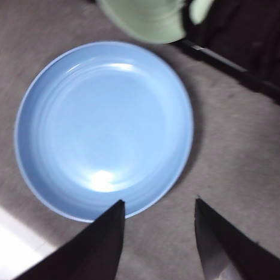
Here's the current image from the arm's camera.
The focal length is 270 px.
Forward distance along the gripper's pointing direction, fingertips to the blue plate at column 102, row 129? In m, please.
The blue plate at column 102, row 129 is 0.20 m ahead.
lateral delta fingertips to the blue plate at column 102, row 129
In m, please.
Probably 0.07 m to the left.
